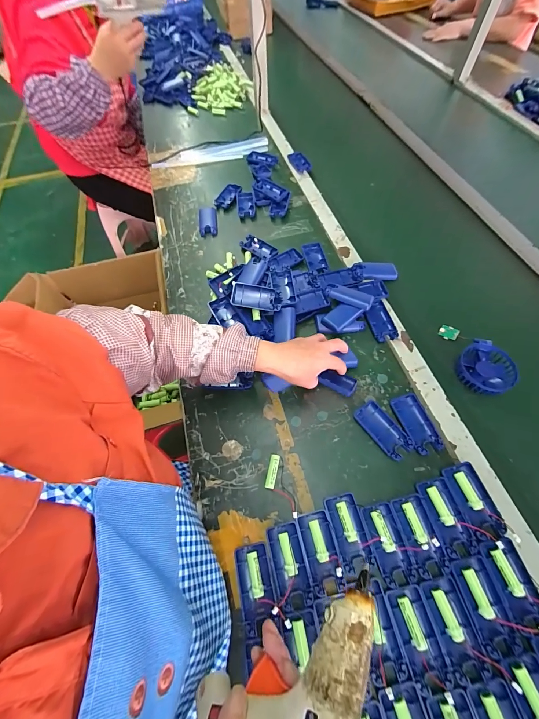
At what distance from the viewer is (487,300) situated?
77.5cm

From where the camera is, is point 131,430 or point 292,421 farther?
point 292,421

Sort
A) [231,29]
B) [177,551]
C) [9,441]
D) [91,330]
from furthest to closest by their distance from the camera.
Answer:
[231,29] > [91,330] > [177,551] > [9,441]

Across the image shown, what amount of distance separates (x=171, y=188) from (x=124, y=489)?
867 mm

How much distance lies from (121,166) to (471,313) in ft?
4.34

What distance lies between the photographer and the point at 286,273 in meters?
0.60

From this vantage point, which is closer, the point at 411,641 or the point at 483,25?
the point at 411,641

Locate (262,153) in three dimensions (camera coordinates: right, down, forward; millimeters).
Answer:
(-22, -631, 898)

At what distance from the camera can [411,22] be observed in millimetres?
1681

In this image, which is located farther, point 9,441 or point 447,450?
point 447,450

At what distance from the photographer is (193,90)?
3.697 ft

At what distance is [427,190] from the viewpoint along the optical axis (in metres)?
0.93

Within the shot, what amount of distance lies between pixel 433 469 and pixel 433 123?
5.273 feet

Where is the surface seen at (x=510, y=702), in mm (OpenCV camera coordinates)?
(261, 371, 317)

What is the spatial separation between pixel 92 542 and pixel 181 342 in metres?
0.25

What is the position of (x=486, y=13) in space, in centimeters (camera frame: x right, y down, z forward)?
(79.6, -126.6, 107.3)

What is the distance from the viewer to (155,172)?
2.898 feet

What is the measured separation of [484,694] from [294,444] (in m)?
0.34

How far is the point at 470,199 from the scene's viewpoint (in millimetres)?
800

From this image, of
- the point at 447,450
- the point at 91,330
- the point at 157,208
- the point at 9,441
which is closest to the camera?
the point at 9,441

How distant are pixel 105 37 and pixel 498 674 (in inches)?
55.67

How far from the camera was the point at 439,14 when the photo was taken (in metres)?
1.68

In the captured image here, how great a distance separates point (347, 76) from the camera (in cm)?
121.4
